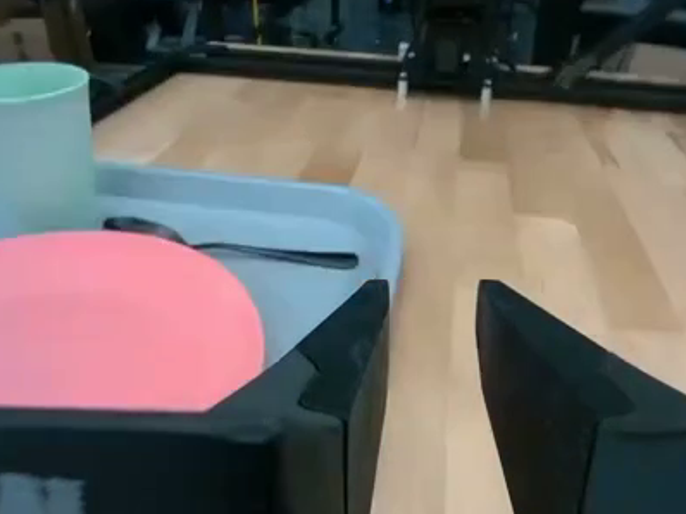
- How far is the dark spoon from the end of the gripper fingers?
- I'd put it at 287 mm.
- Give the fingertip-relative position of the cup at (x=18, y=102), gripper frame.
- Shift 226 mm to the left, 3 mm up and 232 mm forward.
